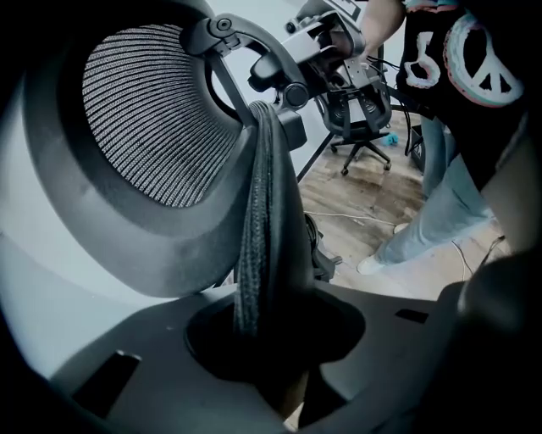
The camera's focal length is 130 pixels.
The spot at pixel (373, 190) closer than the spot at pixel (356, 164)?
yes
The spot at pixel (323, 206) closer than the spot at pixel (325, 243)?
no
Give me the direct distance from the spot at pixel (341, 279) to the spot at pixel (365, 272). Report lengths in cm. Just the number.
16.0
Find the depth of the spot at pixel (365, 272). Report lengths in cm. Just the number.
66.6
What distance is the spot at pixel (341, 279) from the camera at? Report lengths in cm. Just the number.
73.0
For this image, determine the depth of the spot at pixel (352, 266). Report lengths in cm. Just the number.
72.7
